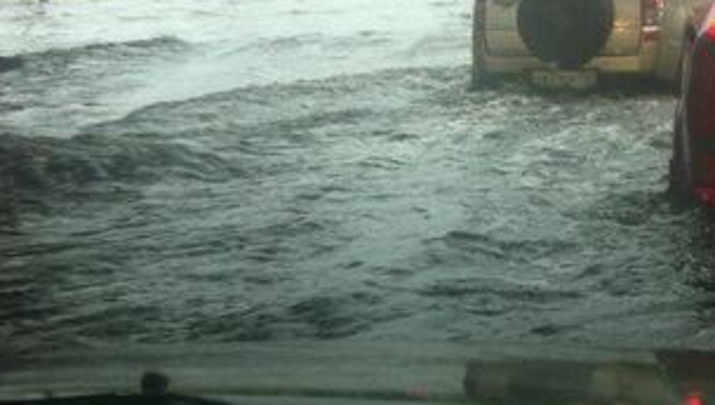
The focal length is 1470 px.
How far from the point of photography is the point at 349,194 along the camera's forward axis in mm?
9147

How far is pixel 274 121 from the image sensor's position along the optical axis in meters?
13.0

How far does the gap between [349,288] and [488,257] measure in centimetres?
85

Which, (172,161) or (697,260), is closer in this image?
(697,260)

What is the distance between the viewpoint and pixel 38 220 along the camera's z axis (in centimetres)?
870

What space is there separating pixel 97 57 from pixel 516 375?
62.5 feet

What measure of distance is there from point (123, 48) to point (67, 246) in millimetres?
15035

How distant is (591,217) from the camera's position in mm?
7949

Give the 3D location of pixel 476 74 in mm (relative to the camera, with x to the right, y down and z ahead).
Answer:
(1147, -1242, 14237)

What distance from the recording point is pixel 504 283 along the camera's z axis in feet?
21.4

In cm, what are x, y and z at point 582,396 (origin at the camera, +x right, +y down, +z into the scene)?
(33, 29, 217)

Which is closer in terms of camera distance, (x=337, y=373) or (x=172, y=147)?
(x=337, y=373)

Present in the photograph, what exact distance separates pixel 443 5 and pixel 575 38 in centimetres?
2020

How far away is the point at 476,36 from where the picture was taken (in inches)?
549

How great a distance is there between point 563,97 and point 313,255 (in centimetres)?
665

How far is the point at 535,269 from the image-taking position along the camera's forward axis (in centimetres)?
677

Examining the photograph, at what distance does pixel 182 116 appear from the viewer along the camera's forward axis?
13.5 meters

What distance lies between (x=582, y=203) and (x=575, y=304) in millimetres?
2433

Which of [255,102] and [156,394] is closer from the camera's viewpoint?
[156,394]

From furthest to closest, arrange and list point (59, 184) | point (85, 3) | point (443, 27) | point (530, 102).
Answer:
1. point (85, 3)
2. point (443, 27)
3. point (530, 102)
4. point (59, 184)

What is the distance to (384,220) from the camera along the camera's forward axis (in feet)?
27.0

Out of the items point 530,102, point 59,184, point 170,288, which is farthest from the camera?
point 530,102

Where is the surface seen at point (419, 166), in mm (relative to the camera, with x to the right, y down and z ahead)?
(428, -251, 10158)
